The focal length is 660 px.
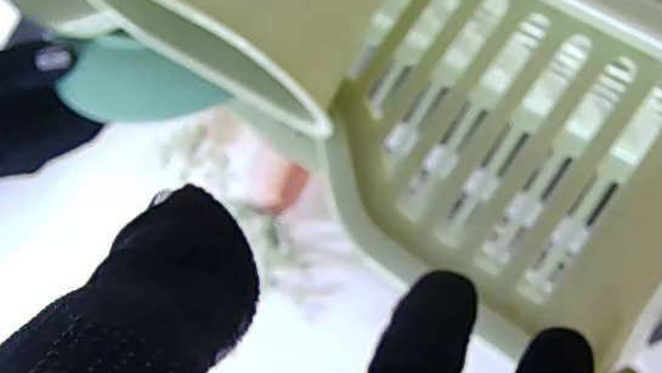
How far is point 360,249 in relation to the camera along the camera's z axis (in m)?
0.266

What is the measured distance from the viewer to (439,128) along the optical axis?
27.5 cm

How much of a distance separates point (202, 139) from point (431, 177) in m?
0.706

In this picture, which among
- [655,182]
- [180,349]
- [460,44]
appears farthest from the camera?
[460,44]

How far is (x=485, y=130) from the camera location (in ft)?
0.878

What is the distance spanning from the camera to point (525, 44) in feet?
0.889

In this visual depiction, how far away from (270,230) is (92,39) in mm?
543

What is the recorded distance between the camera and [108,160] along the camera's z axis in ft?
3.287

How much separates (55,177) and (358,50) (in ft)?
2.818

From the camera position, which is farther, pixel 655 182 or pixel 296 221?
pixel 296 221

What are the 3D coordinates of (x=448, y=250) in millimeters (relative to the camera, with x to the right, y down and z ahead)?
(47, 25, 259)

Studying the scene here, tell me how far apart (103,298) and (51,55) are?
0.336 meters

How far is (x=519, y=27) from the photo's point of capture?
0.898 feet

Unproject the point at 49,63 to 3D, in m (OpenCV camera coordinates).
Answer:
(-0.142, -0.061, 0.384)

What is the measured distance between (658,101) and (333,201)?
0.439ft

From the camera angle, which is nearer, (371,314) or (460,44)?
(460,44)

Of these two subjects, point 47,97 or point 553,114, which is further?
point 47,97

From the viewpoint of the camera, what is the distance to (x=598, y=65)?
0.842ft

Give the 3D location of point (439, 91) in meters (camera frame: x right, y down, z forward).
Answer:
(0.046, -0.039, 0.280)

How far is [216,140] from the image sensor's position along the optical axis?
3.064 ft

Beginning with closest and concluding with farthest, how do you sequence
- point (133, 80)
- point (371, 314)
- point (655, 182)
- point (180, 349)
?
point (180, 349)
point (655, 182)
point (133, 80)
point (371, 314)

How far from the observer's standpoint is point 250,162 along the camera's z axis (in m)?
0.912

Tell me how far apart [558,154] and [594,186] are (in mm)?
19
